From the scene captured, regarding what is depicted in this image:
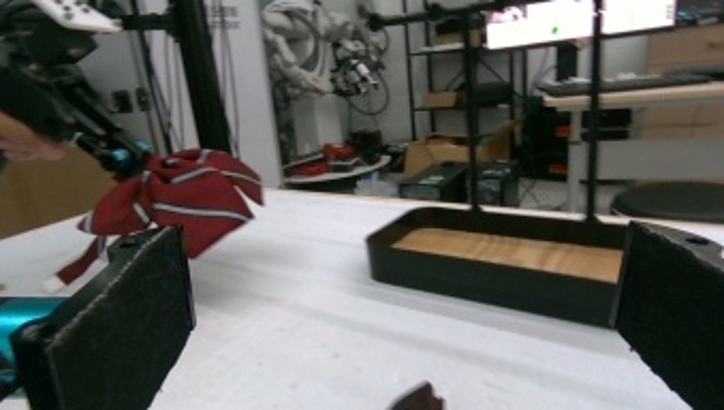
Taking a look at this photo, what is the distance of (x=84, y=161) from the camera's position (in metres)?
1.89

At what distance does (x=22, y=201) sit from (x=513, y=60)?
273.3 cm

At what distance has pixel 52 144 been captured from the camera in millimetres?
345

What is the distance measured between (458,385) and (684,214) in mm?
1007

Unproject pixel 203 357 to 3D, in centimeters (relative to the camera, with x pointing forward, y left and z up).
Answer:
(27.6, 9.6, -9.3)

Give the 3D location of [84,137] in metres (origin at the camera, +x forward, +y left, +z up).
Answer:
(0.346, 0.210, 0.051)

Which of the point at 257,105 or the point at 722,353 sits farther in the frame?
the point at 257,105

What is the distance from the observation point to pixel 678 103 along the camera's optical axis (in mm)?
1245

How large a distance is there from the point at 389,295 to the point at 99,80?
2.40 m

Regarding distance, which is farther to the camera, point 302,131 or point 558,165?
point 302,131

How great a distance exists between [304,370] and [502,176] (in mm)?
1684

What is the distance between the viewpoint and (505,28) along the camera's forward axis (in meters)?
1.67

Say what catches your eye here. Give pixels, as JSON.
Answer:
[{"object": "tray", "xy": [509, 257]}]

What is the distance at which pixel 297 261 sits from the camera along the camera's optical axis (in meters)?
0.41

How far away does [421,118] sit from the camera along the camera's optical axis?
3.49 m

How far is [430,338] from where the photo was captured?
27.3 centimetres

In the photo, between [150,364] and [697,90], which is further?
[697,90]

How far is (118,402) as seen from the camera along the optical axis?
6.5cm
